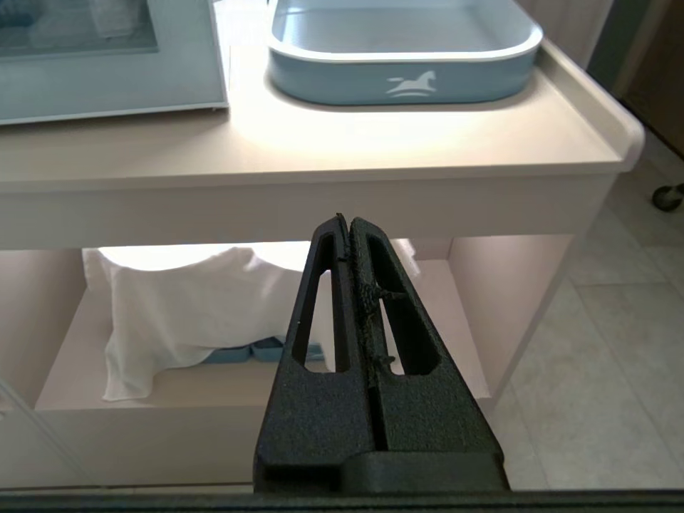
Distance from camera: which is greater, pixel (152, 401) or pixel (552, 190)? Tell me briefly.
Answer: Probably pixel (152, 401).
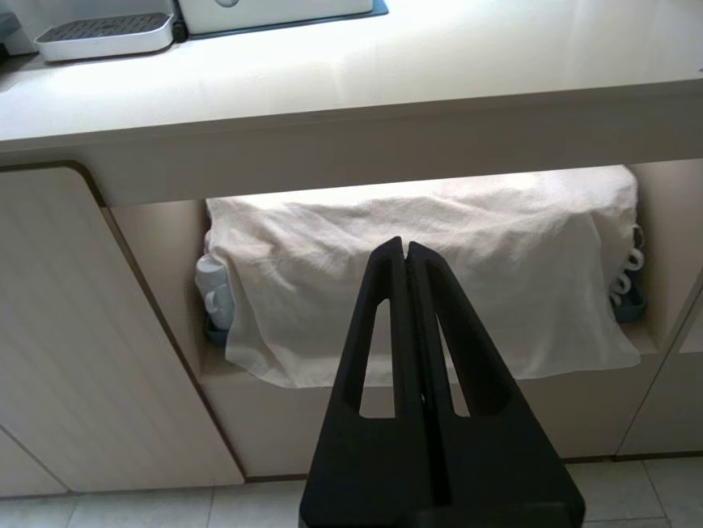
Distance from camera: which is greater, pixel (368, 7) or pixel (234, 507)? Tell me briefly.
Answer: Probably pixel (234, 507).
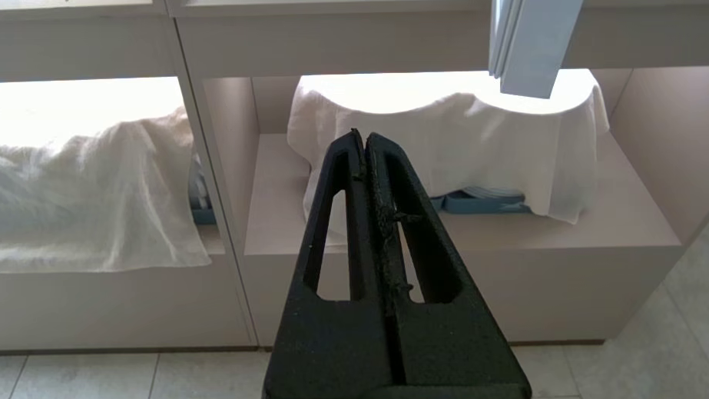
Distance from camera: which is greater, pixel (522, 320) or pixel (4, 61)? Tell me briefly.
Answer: Probably pixel (522, 320).
